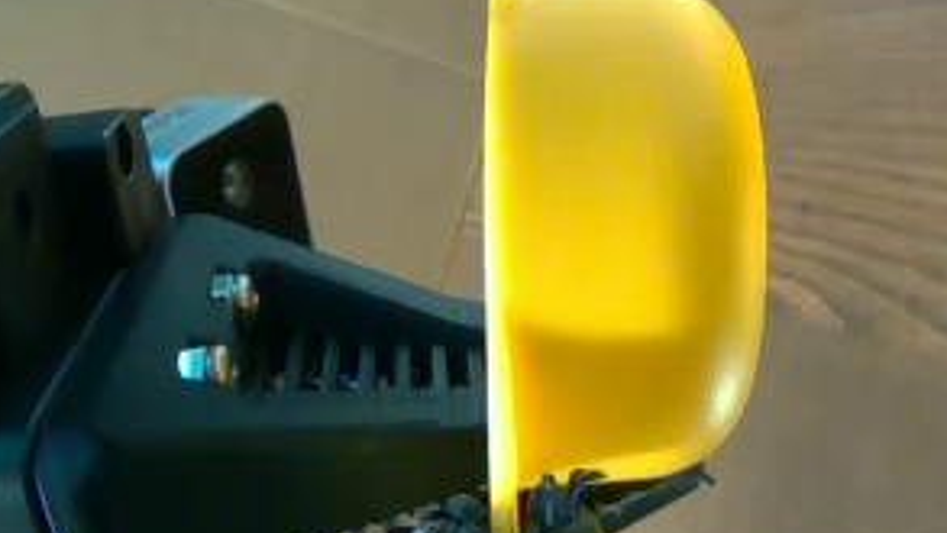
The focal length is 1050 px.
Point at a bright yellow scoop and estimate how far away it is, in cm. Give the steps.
Pixel: (625, 137)
Opposite edges: (486, 272), (764, 272)
Span in pixels = 764 − 486 = 278 px
Physical span ≈ 2.7 cm
Distance from the camera = focal length × physical span / span in pixels = 1050 × 2.7 / 278 = 10.2 cm
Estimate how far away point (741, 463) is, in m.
0.465
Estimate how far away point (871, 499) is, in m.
0.388
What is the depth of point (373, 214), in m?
0.894
